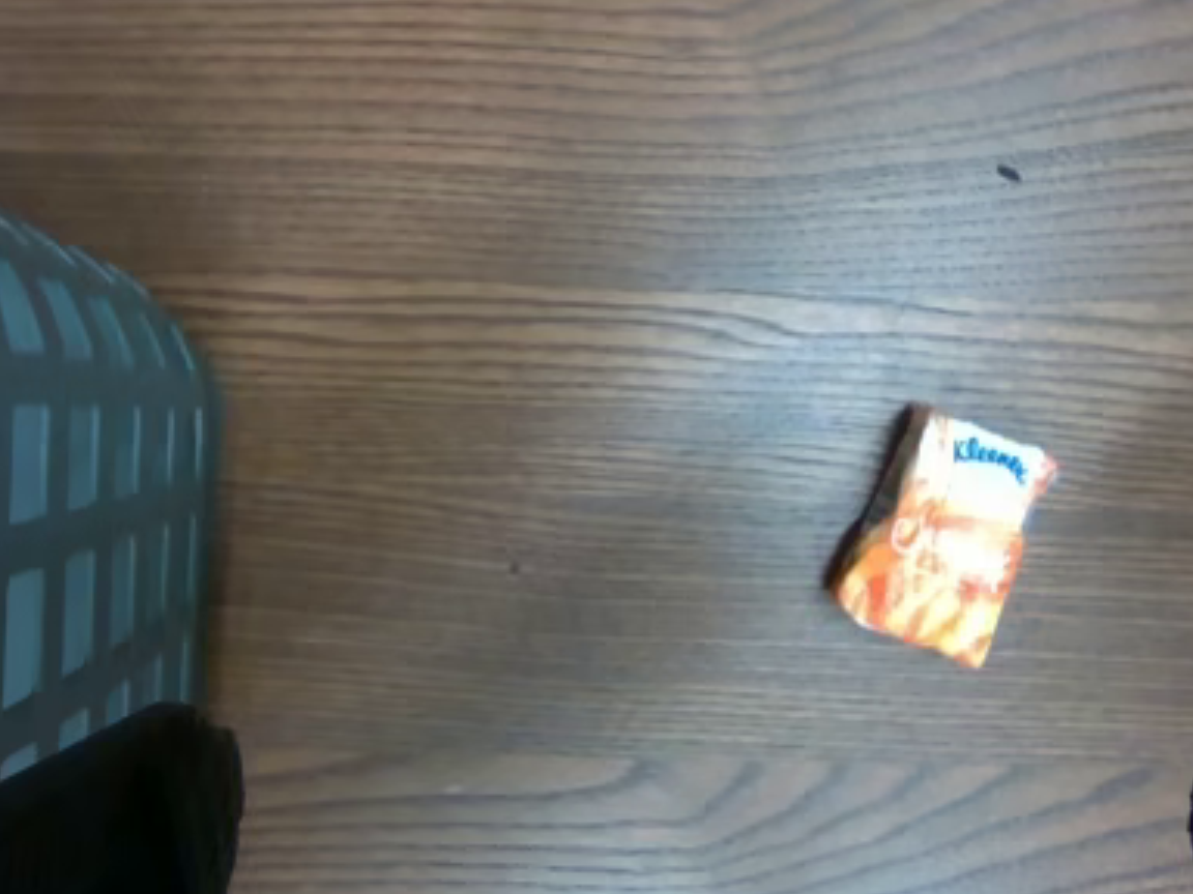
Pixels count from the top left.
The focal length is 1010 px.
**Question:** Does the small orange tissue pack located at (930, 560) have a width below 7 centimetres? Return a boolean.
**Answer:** true

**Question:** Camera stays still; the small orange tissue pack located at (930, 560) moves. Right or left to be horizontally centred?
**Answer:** left

